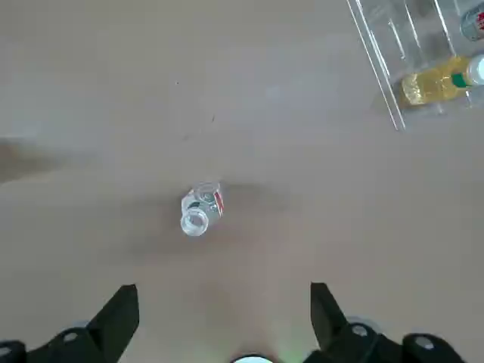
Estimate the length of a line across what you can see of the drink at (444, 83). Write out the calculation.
Actual size ≈ 5.9 cm
Edges: (438, 66), (451, 98)
Size in the image = √((451 − 438)² + (98 − 66)²) = 35 px
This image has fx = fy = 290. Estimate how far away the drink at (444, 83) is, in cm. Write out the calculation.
Depth = focal length × actual size / size in the image = 290 × 5.9 / 35 = 48.9 cm
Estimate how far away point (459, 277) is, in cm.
64.9
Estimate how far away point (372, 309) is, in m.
0.666
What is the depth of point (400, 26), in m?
0.564
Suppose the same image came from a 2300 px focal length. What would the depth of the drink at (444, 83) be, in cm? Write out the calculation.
Depth = focal length × actual size / size in the image = 2300 × 5.9 / 35 = 387.7 cm
